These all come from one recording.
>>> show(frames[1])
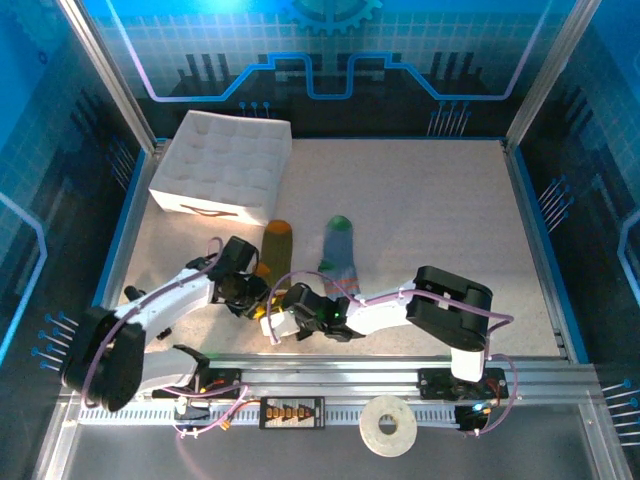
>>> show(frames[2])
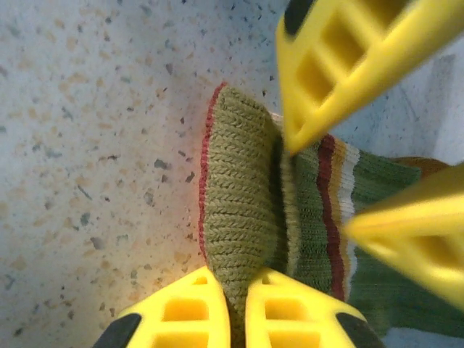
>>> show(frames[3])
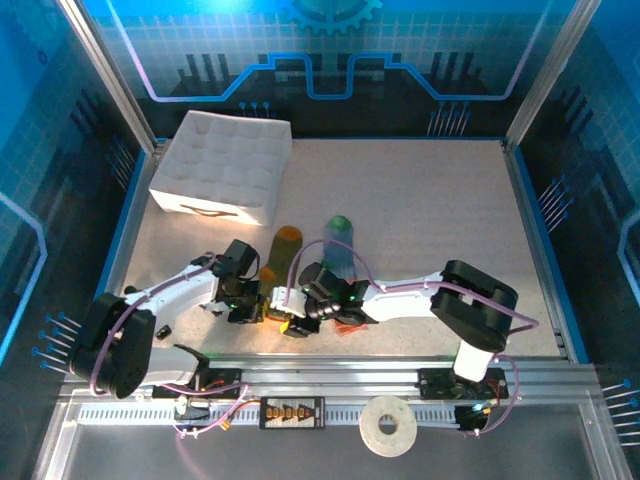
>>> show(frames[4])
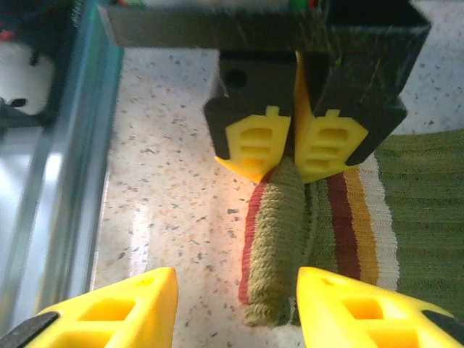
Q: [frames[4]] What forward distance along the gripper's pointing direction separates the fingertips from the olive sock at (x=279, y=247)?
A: 0.6 in.
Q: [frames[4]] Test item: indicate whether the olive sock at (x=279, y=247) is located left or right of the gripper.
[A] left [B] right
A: [B] right
